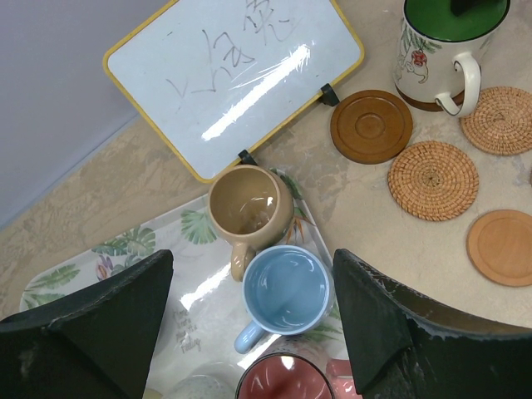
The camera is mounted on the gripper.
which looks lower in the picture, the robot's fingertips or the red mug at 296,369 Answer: the red mug at 296,369
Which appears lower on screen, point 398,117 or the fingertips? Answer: the fingertips
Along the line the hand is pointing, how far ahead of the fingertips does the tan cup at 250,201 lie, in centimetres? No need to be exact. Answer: 22cm
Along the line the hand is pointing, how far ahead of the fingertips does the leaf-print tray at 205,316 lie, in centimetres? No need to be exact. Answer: 9cm
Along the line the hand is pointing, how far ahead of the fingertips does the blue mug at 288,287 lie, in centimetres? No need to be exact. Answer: 11cm
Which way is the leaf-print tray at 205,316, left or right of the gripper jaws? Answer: left
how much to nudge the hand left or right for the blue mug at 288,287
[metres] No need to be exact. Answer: right: 0.03m
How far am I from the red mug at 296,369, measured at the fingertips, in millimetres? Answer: 179mm
